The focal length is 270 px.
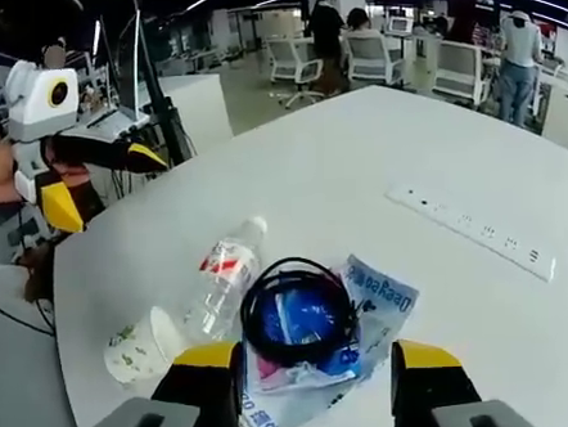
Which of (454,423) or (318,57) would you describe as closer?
(454,423)

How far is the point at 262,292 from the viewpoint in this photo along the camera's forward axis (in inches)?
10.85

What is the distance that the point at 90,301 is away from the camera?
334mm

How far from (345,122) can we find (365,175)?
270 mm

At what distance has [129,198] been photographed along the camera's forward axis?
1.818 feet

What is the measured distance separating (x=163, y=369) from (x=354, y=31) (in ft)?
9.56

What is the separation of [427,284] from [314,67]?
3194 millimetres

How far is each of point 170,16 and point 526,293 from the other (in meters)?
6.06

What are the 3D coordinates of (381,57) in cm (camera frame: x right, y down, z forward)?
(94.4, -160.7, 230.0)

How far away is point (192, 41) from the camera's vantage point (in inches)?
175.80

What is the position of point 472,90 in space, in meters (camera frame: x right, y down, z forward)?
(1.592, -1.092, 1.749)

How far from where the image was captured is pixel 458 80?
1799mm

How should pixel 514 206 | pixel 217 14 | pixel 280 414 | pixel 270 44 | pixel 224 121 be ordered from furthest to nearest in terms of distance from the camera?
1. pixel 217 14
2. pixel 270 44
3. pixel 224 121
4. pixel 514 206
5. pixel 280 414

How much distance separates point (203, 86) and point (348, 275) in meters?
1.96

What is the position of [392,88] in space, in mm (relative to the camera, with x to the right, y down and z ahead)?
(1165, -1401, 2591)

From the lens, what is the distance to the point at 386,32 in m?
2.69

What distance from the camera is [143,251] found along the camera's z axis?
1.331 feet

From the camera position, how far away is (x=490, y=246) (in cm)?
29.3

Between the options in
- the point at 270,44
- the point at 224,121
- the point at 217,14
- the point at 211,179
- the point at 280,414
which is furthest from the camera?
the point at 217,14

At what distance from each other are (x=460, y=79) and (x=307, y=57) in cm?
194.3

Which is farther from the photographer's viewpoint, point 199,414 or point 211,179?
point 211,179

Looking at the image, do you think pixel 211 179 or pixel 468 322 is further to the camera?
pixel 211 179

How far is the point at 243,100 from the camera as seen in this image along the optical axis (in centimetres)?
361.8
